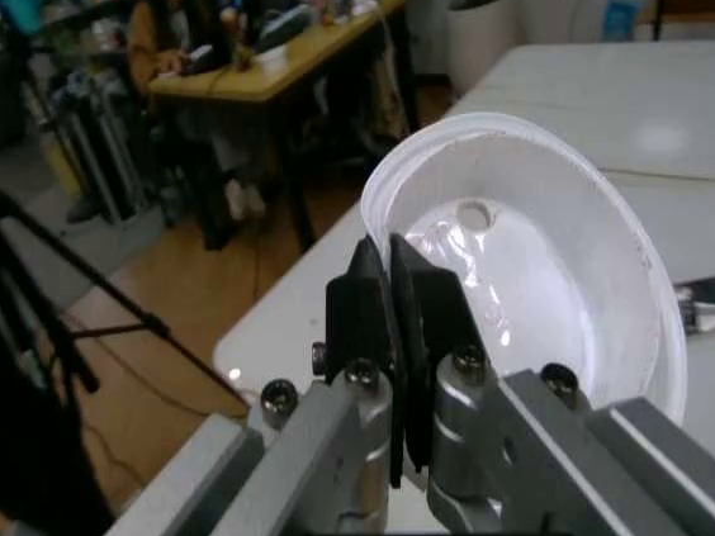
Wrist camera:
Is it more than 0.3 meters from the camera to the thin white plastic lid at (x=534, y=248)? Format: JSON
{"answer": false}
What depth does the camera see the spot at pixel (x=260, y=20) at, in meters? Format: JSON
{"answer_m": 1.809}
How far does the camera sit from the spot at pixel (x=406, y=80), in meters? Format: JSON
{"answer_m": 1.827}
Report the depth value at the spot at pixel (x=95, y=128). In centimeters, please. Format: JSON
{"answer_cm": 256.4}
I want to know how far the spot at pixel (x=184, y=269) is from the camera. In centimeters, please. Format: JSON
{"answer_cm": 225.3}
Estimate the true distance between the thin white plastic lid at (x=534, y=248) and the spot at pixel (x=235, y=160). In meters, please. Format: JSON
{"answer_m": 2.116}
